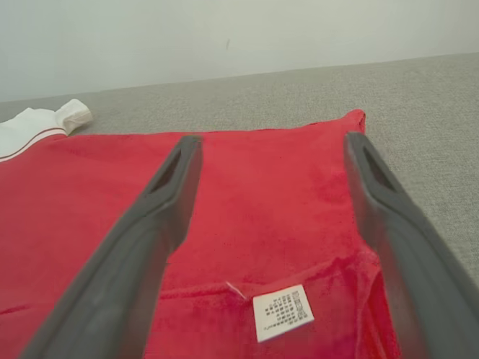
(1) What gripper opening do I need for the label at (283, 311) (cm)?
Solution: ~2.7 cm
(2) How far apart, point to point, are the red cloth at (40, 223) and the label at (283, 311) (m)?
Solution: ~0.187 m
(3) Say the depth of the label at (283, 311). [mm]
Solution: ~166 mm
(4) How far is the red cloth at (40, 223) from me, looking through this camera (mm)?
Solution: ~239 mm
